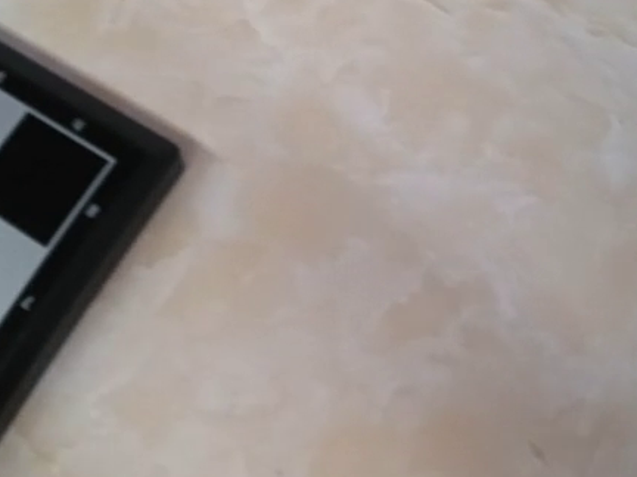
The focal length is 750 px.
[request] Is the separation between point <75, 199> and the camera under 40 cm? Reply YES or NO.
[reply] YES
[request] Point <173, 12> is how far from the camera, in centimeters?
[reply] 25.2 cm
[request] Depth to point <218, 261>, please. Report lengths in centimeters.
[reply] 22.7 cm
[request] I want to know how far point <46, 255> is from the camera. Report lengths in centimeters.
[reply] 20.6 cm
